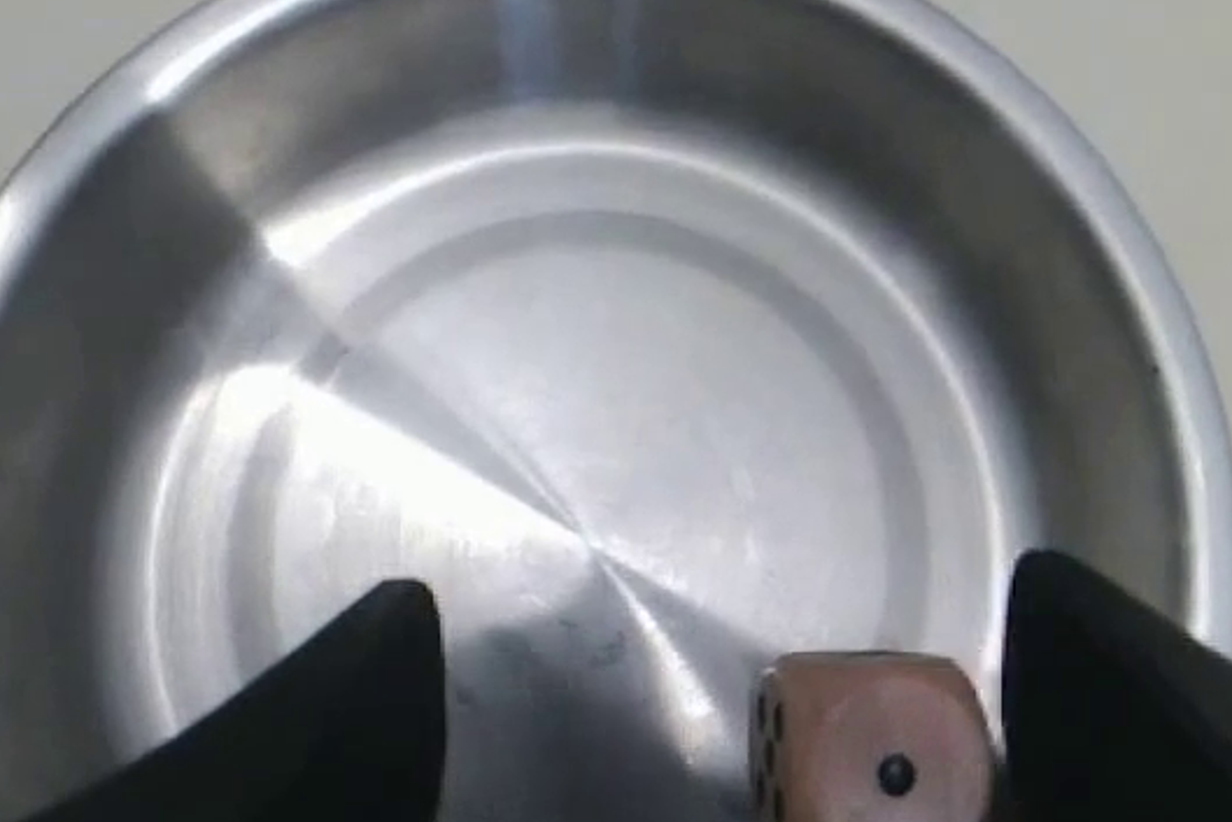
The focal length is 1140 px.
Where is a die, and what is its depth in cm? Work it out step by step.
Location: (869, 743)
Edges: (751, 768), (993, 768)
Span in pixels = 993 - 751 = 242 px
True span ≈ 3.7 cm
Distance from the camera = focal length × true span / span in pixels = 1140 × 3.7 / 242 = 17.4 cm
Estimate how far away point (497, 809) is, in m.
0.187
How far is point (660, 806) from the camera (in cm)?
18.9
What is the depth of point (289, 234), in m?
0.202
